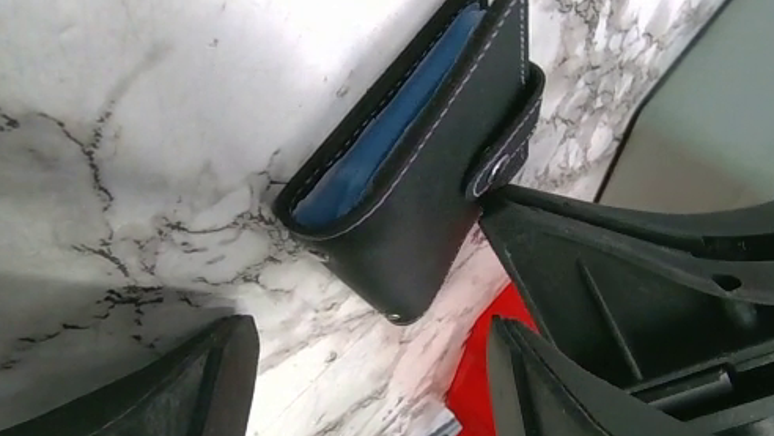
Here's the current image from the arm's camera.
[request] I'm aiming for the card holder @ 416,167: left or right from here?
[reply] Right.
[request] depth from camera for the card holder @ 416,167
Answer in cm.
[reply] Approximately 14.1 cm.
